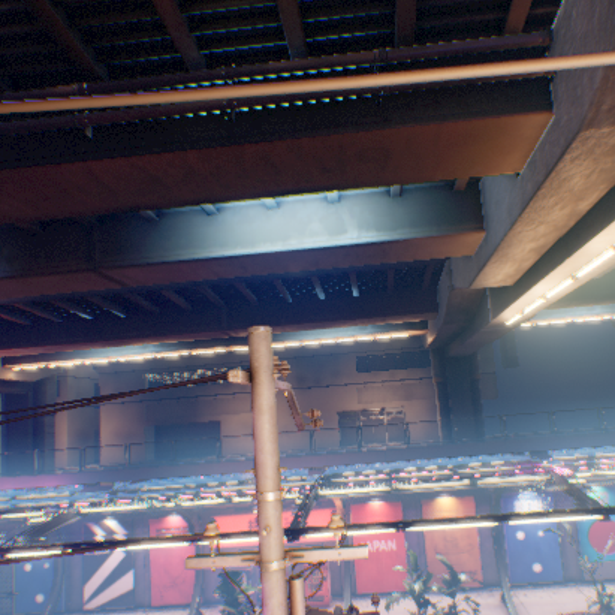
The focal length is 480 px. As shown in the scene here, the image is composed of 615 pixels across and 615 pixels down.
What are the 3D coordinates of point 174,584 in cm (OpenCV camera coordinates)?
(-670, 1408, 2378)

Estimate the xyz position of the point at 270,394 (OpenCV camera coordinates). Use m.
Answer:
(-0.30, 0.74, 4.01)

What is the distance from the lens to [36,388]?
3760 centimetres

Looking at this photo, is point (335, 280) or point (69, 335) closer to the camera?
point (335, 280)

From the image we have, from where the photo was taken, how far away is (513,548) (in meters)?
21.5

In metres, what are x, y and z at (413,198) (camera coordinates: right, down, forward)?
(3.06, -3.05, 13.72)

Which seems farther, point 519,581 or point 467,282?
point 519,581

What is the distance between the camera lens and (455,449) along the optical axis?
2309 cm

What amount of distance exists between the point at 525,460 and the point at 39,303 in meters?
23.2

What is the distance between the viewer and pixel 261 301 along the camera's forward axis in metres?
25.6

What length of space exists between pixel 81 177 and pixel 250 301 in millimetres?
15621

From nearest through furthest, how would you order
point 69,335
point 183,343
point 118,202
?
point 118,202
point 69,335
point 183,343

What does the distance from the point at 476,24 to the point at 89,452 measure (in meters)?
53.1

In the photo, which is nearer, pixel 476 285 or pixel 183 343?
pixel 476 285

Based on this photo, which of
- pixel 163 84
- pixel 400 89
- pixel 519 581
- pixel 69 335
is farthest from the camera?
pixel 69 335

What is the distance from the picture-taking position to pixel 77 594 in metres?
24.6

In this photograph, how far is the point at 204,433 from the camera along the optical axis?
158 feet

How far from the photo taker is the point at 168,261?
14.5 metres

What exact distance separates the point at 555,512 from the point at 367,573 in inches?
606

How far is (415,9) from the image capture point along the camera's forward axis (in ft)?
25.1

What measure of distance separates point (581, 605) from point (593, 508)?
528 inches

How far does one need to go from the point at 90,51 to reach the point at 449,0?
591 cm

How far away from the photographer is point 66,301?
24688mm
